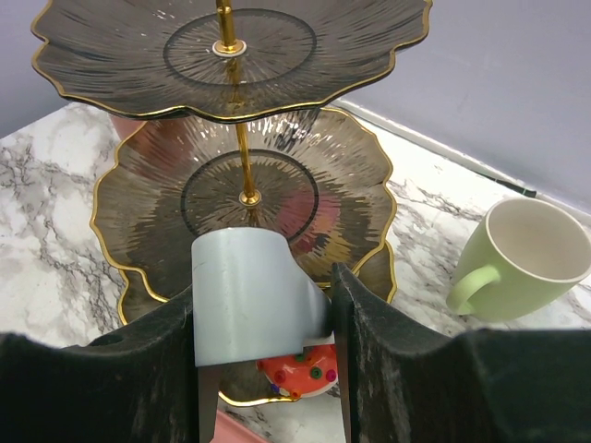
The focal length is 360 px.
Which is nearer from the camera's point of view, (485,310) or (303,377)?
(303,377)

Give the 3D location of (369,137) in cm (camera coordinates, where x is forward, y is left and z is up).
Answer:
(28.1, -5.6, 6.8)

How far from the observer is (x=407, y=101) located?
0.499 metres

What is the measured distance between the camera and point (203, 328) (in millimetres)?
89

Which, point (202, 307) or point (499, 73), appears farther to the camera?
point (499, 73)

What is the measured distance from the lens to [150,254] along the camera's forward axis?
0.217m

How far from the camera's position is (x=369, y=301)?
98 mm

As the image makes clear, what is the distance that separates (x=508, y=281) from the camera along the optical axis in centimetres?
27.2

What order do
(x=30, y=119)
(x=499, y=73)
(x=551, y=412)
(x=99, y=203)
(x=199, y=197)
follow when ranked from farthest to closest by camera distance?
(x=30, y=119) → (x=499, y=73) → (x=199, y=197) → (x=99, y=203) → (x=551, y=412)

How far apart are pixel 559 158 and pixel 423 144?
160 millimetres

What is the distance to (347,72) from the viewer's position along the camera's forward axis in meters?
0.133

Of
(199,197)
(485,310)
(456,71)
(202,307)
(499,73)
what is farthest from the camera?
(456,71)

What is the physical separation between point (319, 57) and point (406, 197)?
30.6cm

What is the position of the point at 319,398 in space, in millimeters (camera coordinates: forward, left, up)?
(296, -17, -143)

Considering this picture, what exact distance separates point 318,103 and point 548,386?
9.8 cm

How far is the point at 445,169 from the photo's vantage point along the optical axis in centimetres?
46.7

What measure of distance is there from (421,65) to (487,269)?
29.8 cm

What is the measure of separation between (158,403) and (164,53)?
6.17 inches

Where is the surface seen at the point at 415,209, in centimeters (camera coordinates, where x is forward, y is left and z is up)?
(42.3, -13.6, 1.7)

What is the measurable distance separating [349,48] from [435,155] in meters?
0.368

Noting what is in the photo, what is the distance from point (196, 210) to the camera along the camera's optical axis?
250mm

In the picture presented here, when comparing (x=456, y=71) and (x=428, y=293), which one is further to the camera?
(x=456, y=71)

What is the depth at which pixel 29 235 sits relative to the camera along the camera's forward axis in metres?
0.383
